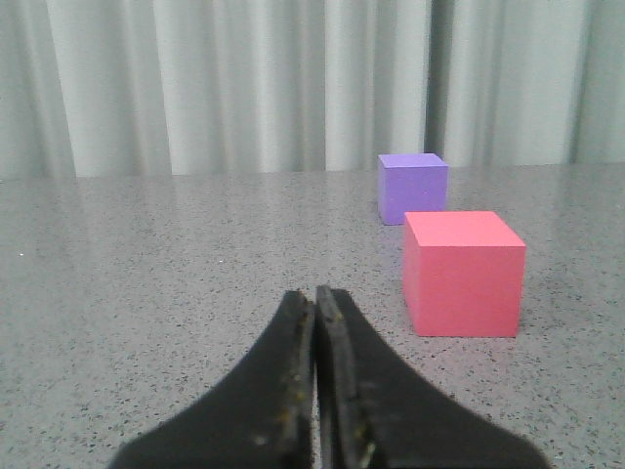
Distance from the point at x=210, y=318 to the point at x=408, y=322?
a) 26.1 cm b) 13.2 cm c) 18.6 cm
=> b
Compare the depth of the point at x=274, y=111 and the point at x=210, y=318. Which is farther?
a) the point at x=274, y=111 b) the point at x=210, y=318
=> a
From the camera's point of view, how much farther is the point at x=45, y=109 than the point at x=408, y=322?
a) 38.7 cm b) 26.0 cm
=> a
What is the distance between the camera and the point at x=460, y=141?
a) 32.5 cm b) 70.0 cm
=> b
Now find how far the point at x=460, y=141 is from the point at x=274, y=111.
a) 15.5 cm b) 27.2 cm
=> b
what's the real distance the point at x=292, y=17 to the point at x=184, y=25
a) 9.4 cm b) 14.8 cm
=> b
distance camera the point at x=184, y=25
a) 106.2 cm b) 65.4 cm
=> b
does the point at x=292, y=17 sit further than 40 cm away from the lens
a) No b) Yes
=> b
